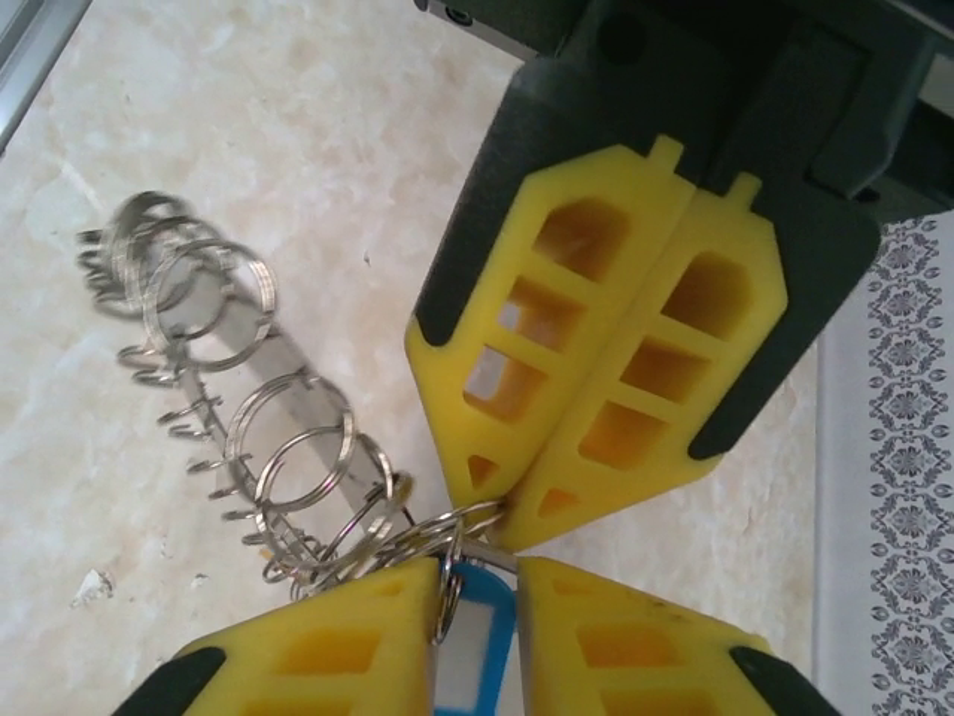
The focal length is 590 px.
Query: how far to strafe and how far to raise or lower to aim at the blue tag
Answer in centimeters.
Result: 0 right, 1 down
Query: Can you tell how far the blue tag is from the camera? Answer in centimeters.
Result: 10
